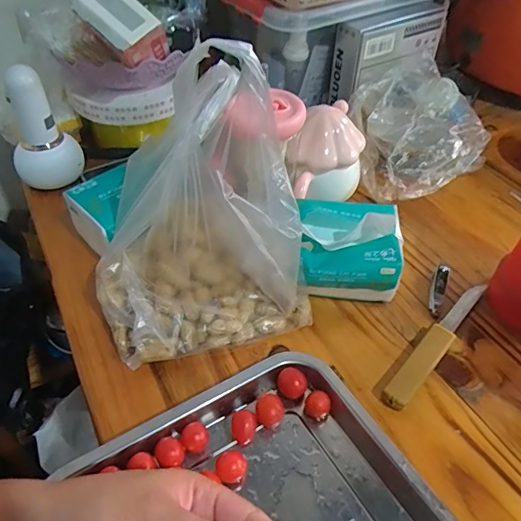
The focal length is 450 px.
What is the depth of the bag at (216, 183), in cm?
38.8
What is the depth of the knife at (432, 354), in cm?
42.1
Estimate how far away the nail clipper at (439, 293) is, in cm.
46.7
